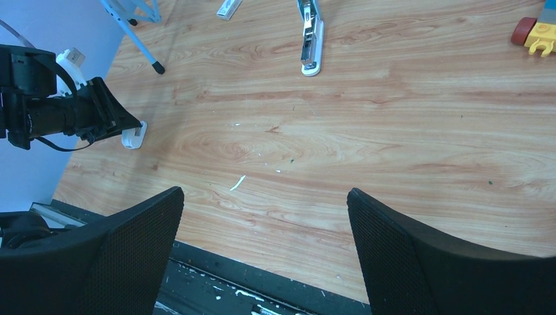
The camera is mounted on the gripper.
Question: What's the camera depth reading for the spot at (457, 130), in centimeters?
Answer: 32.3cm

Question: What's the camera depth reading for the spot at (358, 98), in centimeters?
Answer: 39.7cm

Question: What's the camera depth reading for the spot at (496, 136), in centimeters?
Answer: 30.3cm

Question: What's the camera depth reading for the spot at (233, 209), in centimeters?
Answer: 43.3cm

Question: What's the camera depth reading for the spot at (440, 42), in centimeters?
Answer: 36.9cm

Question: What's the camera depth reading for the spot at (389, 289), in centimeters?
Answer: 9.5cm

